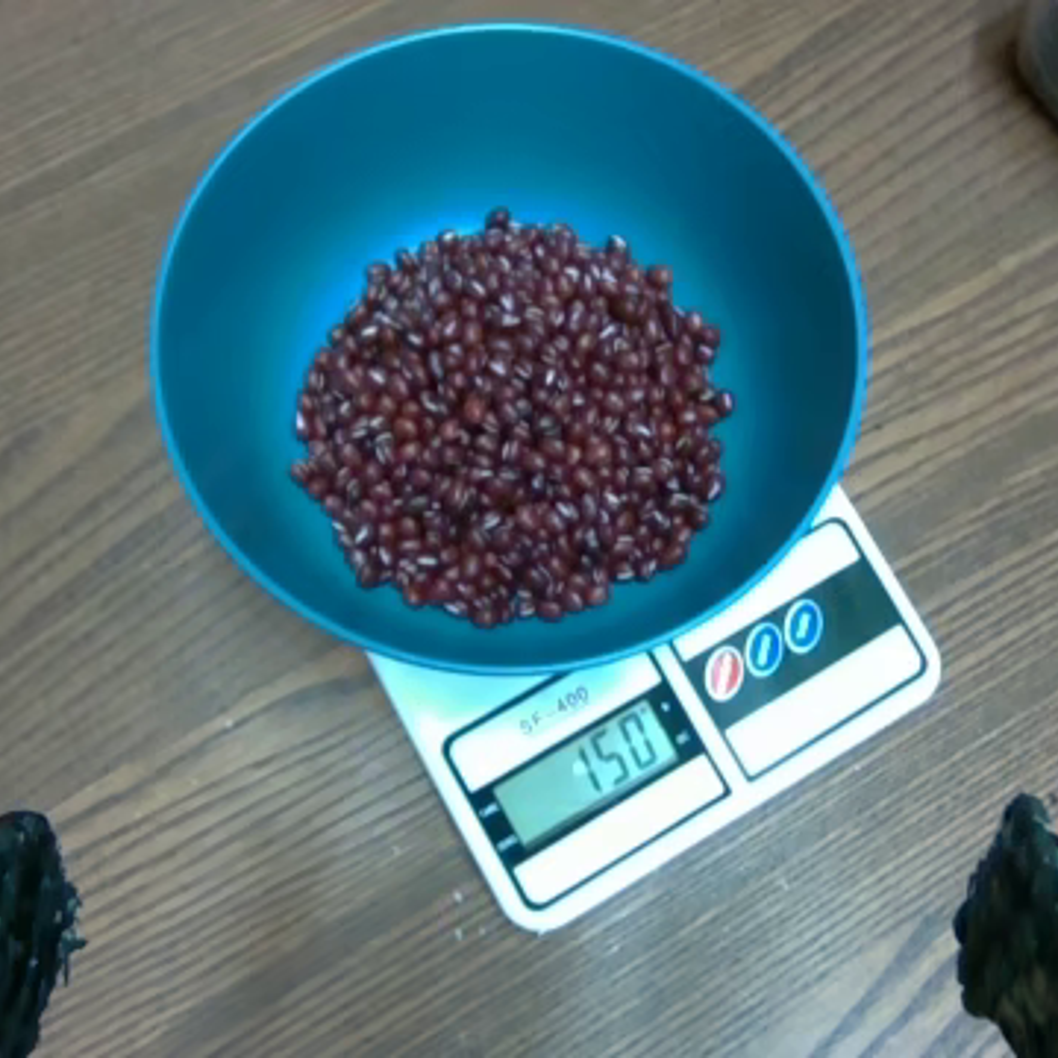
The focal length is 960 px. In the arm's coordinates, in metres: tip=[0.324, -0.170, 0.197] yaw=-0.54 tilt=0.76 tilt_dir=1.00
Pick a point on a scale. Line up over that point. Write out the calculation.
Scale: pixel (601, 762)
Where the gripper would land: (511, 844)
Error right in the picture: about 0.026 m
Error up in the picture: about 0.023 m
Picture right, in the arm's axes = (cos(yaw), sin(yaw)) = (cos(-0.54), sin(-0.54)) = (0.858, -0.514)
Picture up, in the arm's axes = (-sin(yaw), cos(yaw)) = (0.514, 0.858)
Move = error right * picture right + error up * picture up = 0.026 * (0.858, -0.514) + 0.023 * (0.514, 0.858) = (0.034, 0.006) m
Target = tip + move = (0.324, -0.170) + (0.034, 0.006) = (0.358, -0.164) m
Distance to move = sqrt(0.034^2 + 0.006^2) = 0.035 m
Lined up before moving (within 0.02 m)? 0.035 >= 0.02, so no
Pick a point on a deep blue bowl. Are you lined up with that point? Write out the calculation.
Deep blue bowl: pixel (548, 121)
Where the gripper would land: (511, 844)
Error right in the picture: about 0.007 m
Error up in the picture: about 0.195 m
Picture right, in the arm's axes = (cos(yaw), sin(yaw)) = (cos(-0.54), sin(-0.54)) = (0.858, -0.514)
Picture up, in the arm's axes = (-sin(yaw), cos(yaw)) = (0.514, 0.858)
Move = error right * picture right + error up * picture up = 0.007 * (0.858, -0.514) + 0.195 * (0.514, 0.858) = (0.106, 0.164) m
Target = tip + move = (0.324, -0.170) + (0.106, 0.164) = (0.430, -0.006) m
Distance to move = sqrt(0.106^2 + 0.164^2) = 0.195 m
Lined up (within 0.02 m)? 0.195 >= 0.02, so no
